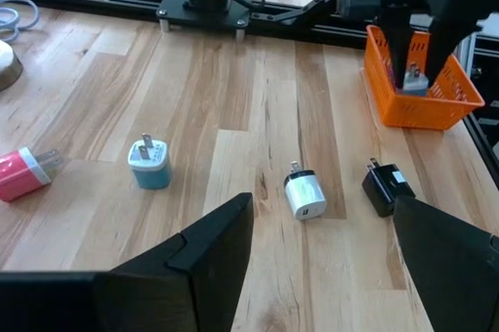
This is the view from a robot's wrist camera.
- How long is a straight line from the fingertips to the prong at x=147, y=138? No need to be exact.
- 21 cm.
- Looking at the image, how far left or right of the fingertips is the red plug at x=15, y=175? No need to be exact.
- Left 23 cm.
- How far is the orange tray at x=434, y=111 from where the fingertips are? No need to be exact.
- 31 cm.
- How much further along its pointing direction must the tool tip go to reach the level of the red plug at x=15, y=175? No need to be exact.
- 13 cm.
